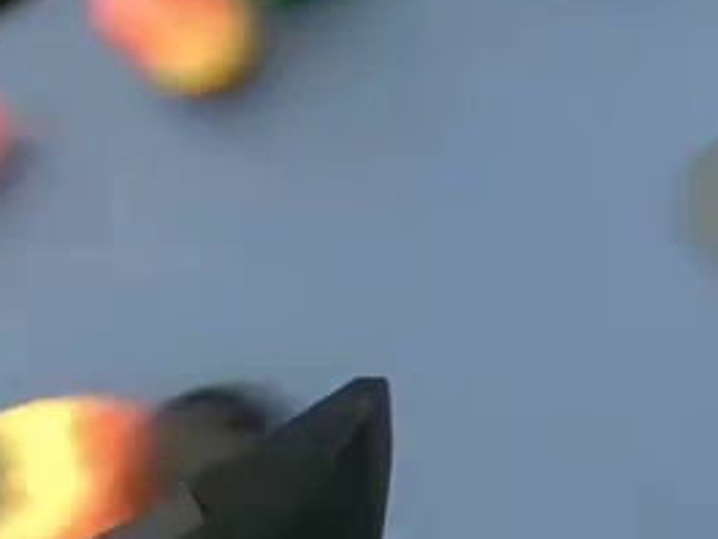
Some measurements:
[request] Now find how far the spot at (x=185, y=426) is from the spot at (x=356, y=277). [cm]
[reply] approx. 10.0 cm
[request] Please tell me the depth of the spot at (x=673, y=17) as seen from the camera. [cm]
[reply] approx. 38.0 cm
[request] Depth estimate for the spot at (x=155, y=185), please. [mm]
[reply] approx. 469 mm
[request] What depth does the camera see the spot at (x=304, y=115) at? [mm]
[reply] approx. 452 mm
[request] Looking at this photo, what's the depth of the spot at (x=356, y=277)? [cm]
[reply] approx. 39.2 cm
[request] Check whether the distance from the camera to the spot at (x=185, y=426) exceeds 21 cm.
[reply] yes
